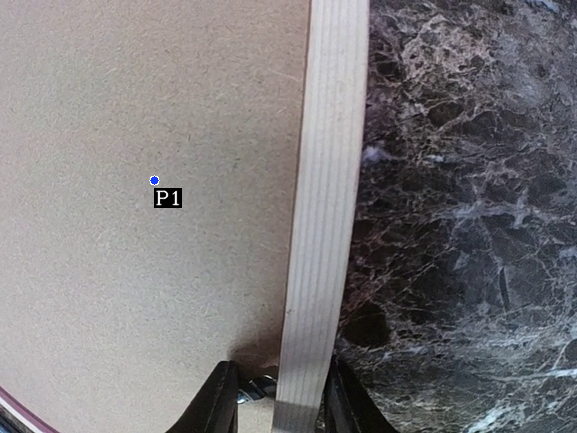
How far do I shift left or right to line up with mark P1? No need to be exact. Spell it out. Left by four centimetres.
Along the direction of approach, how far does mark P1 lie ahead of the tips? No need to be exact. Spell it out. Three centimetres.
